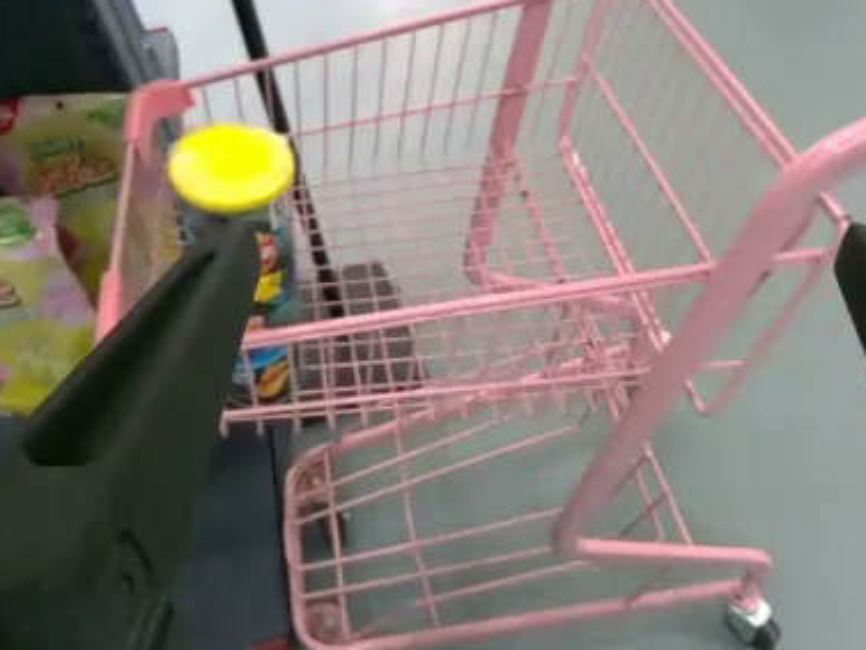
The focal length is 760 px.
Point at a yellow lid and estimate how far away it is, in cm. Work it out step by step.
Location: (230, 161)
Opposite edges: (168, 168), (295, 168)
Span in pixels = 295 - 168 = 127 px
Actual span: about 6.8 cm
Depth = focal length * actual span / span in pixels = 760 * 6.8 / 127 = 40.7 cm
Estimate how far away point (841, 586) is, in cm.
107.2
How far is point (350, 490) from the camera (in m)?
1.106
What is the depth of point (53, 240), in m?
0.573
